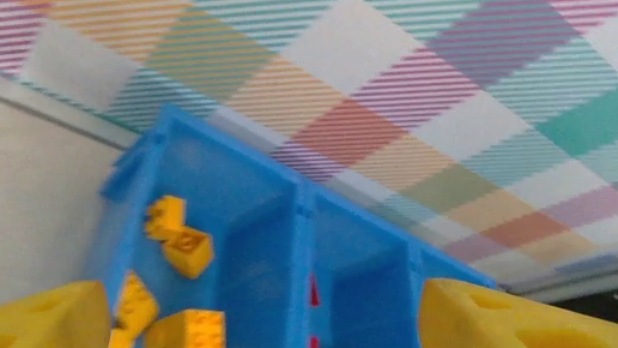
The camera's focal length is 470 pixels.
Before grasping, the arm should get the yellow brick seen at 187,251 into the image centre. Should the camera yaw left or right? left
Sharing only one half of the picture, right or left, which half would mostly leave out the yellow brick seen at 187,251? right
